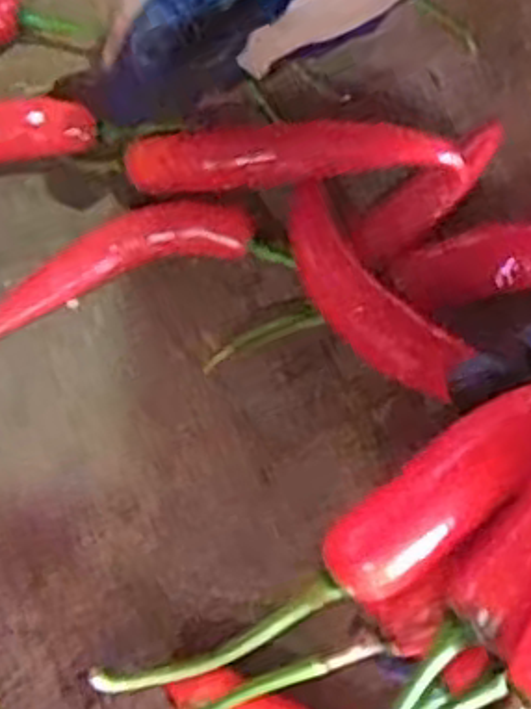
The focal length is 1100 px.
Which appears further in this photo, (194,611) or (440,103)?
(440,103)

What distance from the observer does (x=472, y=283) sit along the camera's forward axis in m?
0.393

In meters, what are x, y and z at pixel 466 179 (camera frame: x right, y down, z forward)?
(0.070, -0.062, 0.399)

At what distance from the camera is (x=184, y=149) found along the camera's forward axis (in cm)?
39.1

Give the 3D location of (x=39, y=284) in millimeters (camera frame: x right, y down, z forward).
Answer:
(-80, -25, 387)

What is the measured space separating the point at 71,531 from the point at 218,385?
7.2 cm

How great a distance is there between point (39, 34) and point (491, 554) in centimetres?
28.0

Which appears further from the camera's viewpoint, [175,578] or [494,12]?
[494,12]

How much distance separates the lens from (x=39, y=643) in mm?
360

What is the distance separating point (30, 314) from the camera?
388mm

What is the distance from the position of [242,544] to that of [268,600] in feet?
0.067

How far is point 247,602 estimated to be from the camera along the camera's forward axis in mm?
367

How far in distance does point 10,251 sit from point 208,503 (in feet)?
0.392

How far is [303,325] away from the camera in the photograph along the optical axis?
38.7 centimetres

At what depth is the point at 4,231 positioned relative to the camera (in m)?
0.405

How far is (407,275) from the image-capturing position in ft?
1.275

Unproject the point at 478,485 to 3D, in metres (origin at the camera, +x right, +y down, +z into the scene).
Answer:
(0.047, 0.029, 0.252)

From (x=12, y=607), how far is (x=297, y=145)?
0.185 m

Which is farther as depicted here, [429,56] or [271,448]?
[429,56]

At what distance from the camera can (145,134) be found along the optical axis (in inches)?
15.71
